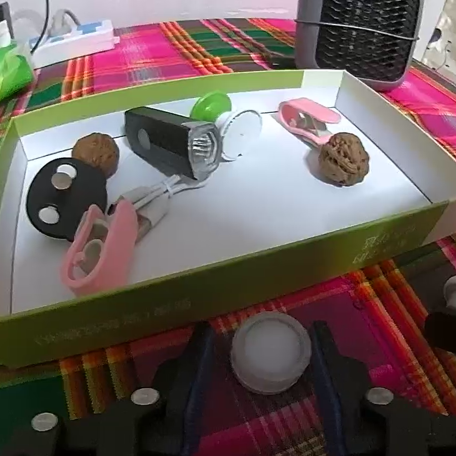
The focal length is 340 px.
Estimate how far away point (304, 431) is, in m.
0.108
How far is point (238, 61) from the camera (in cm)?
31.4
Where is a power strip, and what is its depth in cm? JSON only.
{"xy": [78, 39], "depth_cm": 30.2}
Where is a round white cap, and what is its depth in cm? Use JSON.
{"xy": [271, 354], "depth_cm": 11.1}
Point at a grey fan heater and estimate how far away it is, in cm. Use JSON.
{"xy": [359, 16], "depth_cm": 23.8}
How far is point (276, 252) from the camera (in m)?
0.113
